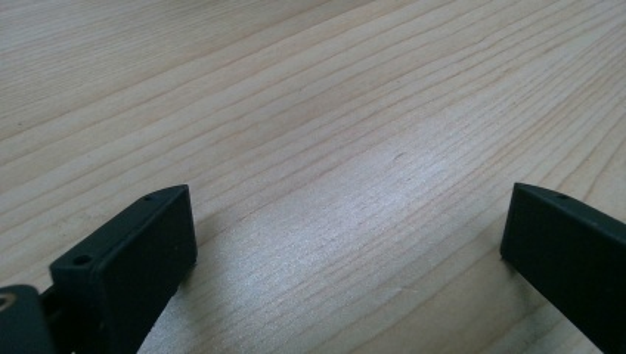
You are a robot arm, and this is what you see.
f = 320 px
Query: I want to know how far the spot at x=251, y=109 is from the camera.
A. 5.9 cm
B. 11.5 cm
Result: B
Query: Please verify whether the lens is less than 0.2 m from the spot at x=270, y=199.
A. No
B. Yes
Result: B
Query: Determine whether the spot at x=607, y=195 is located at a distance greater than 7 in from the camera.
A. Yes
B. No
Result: B
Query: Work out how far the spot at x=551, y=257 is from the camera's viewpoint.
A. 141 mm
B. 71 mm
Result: B
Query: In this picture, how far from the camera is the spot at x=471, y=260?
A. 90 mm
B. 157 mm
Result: A
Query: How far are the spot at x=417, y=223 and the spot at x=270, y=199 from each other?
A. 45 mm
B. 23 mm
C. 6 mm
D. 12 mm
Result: A
